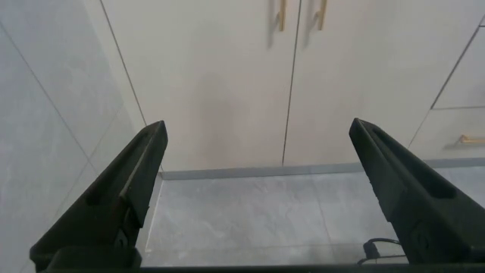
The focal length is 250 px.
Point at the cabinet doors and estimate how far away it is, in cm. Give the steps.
Pixel: (227, 68)
Edges: (136, 85), (289, 85)
Span in pixels = 289 - 136 = 153 px
Actual span ≈ 38.4 cm
Distance from the camera = focal length × actual span / span in pixels = 250 × 38.4 / 153 = 62.7 cm
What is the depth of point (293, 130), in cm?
72.8
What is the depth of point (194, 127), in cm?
70.1
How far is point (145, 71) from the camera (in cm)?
58.6
